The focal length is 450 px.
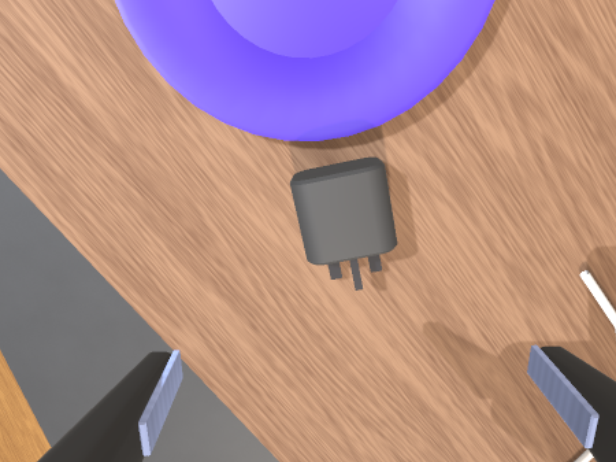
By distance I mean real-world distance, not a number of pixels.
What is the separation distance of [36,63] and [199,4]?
90 millimetres

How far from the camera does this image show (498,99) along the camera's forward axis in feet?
0.74

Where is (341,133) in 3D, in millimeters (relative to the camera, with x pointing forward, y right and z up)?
(217, 16, 47)

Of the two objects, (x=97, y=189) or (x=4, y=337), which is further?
(x=4, y=337)

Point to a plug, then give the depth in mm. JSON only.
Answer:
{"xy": [345, 214], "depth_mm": 212}

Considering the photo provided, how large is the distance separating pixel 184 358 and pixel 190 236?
78 millimetres

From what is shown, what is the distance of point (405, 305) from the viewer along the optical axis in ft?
0.85

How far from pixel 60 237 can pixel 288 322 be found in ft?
0.45

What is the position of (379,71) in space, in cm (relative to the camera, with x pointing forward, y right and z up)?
(21.3, 3.4, 7.5)

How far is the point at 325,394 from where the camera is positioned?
0.28 m

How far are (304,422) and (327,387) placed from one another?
1.19 inches

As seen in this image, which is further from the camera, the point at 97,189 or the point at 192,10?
the point at 97,189

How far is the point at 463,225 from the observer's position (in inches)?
9.67

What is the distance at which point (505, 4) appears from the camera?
0.699ft

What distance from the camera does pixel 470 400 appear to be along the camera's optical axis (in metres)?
0.28

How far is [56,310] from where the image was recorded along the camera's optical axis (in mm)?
269

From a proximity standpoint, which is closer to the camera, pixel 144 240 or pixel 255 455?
pixel 144 240

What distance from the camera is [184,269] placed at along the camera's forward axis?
0.26 m
